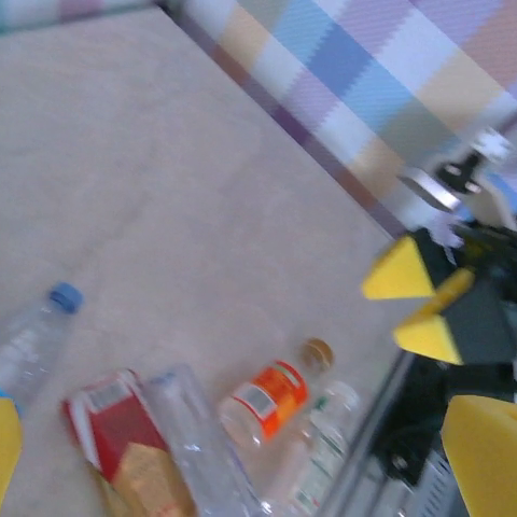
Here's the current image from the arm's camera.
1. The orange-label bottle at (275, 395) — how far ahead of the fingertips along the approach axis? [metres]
Depth-wise, along the approach, the orange-label bottle at (275, 395) lies in front of the fingers by 0.249 metres.
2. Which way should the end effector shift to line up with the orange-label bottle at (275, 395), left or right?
In this image, the orange-label bottle at (275, 395) sits on the gripper's right.
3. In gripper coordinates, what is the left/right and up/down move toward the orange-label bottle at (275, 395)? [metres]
The alignment correction needed for the orange-label bottle at (275, 395) in the gripper's frame is 0.047 metres right and 0.232 metres down.
